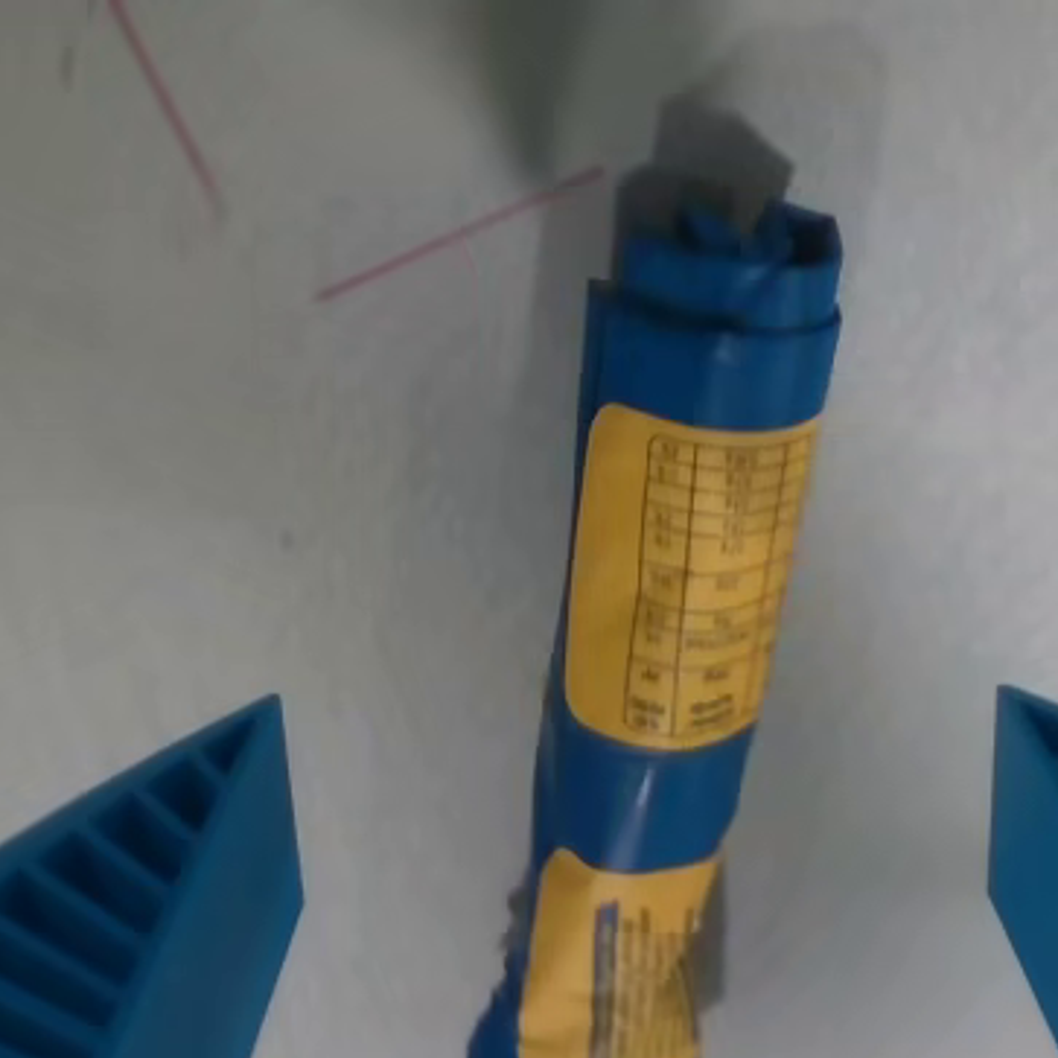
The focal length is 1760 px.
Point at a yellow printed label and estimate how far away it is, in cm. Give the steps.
Location: (689, 517)
Edges: (661, 747), (702, 429)
Size in pixels = √((702 - 661)² + (747 - 429)²) = 321 px
True size ≈ 4.8 cm
Depth = focal length · true size / size in pixels = 1760 · 4.8 / 321 = 26.3 cm
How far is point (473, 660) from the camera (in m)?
0.288
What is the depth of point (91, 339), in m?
0.263
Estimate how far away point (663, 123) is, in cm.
25.2
